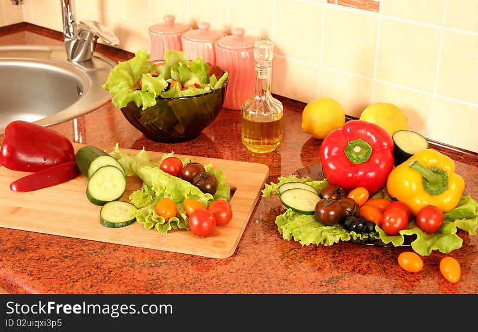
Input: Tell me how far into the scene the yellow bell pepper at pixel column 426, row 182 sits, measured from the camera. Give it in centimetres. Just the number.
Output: 120
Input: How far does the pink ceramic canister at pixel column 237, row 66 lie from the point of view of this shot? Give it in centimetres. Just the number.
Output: 153
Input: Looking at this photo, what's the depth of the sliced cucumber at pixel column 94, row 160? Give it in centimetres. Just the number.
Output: 131
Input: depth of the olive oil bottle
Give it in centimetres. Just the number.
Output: 141
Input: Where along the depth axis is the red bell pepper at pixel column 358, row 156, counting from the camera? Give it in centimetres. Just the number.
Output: 126
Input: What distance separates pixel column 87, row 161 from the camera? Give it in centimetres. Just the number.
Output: 132
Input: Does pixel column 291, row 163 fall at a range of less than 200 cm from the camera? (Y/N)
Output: Y.
